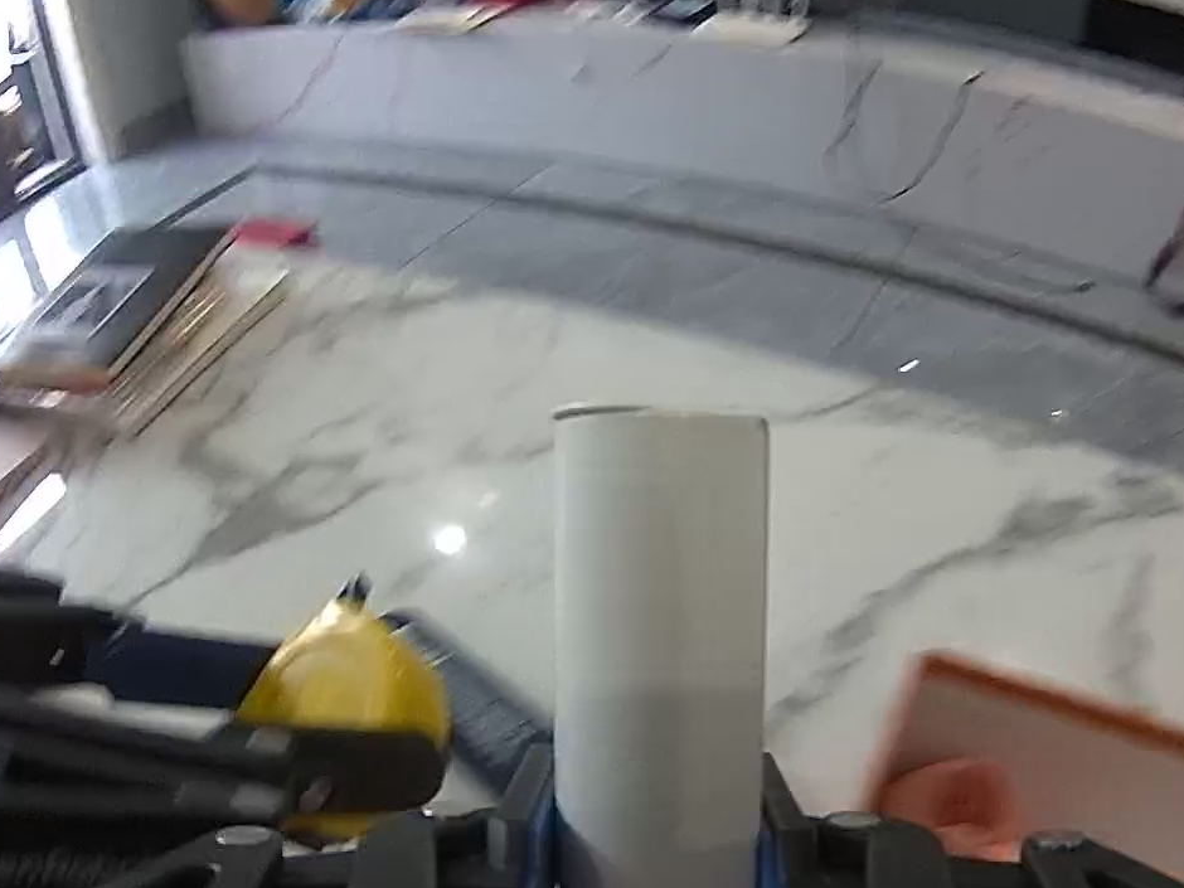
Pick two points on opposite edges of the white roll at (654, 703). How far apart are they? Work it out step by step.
Actual size: about 2.5 cm
Edge pixels: (556, 703), (763, 703)
Apparent size = 763 - 556 = 207 px
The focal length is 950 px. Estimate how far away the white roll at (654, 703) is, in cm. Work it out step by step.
Distance from the camera = focal length * actual size / apparent size = 950 * 2.5 / 207 = 11.5 cm
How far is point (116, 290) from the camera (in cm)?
64.9
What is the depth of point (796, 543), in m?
0.505
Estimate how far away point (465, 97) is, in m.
1.900
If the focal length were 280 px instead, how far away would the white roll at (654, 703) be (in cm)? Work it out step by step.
Distance from the camera = focal length * actual size / apparent size = 280 * 2.5 / 207 = 3.4 cm
